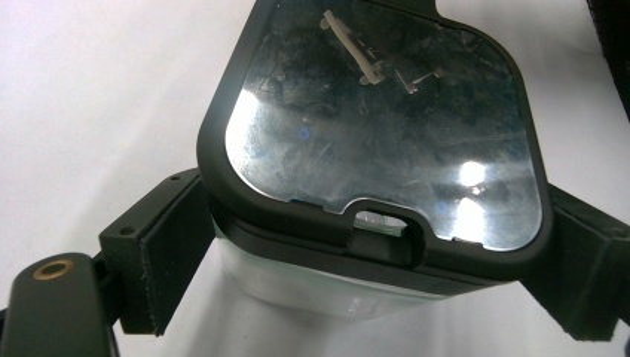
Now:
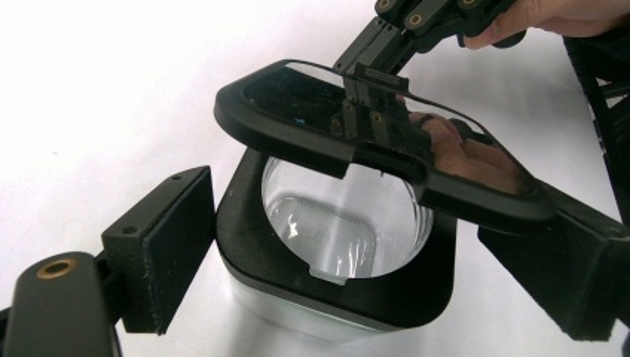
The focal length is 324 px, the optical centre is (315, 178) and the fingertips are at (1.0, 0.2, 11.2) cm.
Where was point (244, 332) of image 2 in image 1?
[244, 326]
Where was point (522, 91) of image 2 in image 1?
[540, 51]
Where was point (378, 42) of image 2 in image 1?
out of view
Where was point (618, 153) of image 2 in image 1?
out of view
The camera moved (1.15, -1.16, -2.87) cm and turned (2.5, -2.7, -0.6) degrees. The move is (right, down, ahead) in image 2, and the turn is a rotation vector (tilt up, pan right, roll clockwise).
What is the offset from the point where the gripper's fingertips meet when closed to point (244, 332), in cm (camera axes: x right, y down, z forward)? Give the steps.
Same point in image 1: (244, 326)
Lens distortion: small
Without the rotation = (244, 326) rotated by (-2.5, 2.7, 0.6) degrees = (257, 341)
Shift in x = 257 - 244 = 13 px
Pixels from centre = 257 - 315 = -58 px
Depth = (focal length * move right - pixels from centre * move ahead) / shift = (324 * 1.15 - (-58) * (-2.87)) / 13 = (372.6 - 166.46) / 13 = 206.14 / 13 = 15.9 cm
Right of the camera = (x - centre x) * depth / focal length = (244 - 315) * 15.9 / 324 = -3.5 cm
Down from the camera = (y - centre y) * depth / focal length = (332 - 178) * 15.9 / 324 = 7.6 cm
From the fingertips = (right, down, depth) - fingertips = (-3.5, 7.6, 15.9) - (1.0, 0.2, 11.2) = (-4.5, 7.4, 4.7) cm
Between the fingers? no
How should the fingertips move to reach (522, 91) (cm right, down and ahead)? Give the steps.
Same point in image 1: (540, 51)
Lens distortion: small
Without the rotation = (540, 51) rotated by (-2.5, 2.7, 0.6) degrees = (561, 65)
Shift in x = 561 - 522 = 39 px
Pixels from centre = 561 - 315 = 246 px
Depth = (focal length * move right - pixels from centre * move ahead) / shift = (324 * 1.15 - 246 * (-2.87)) / 39 = (372.6 - (-706.02)) / 39 = 1078.62 / 39 = 27.7 cm
Right of the camera ≈ 17.9 cm
Down from the camera ≈ -7.5 cm
From the fingertips = (right, down, depth) - fingertips = (17.9, -7.5, 27.7) - (1.0, 0.2, 11.2) = (16.9, -7.7, 16.5) cm
Between the fingers? no
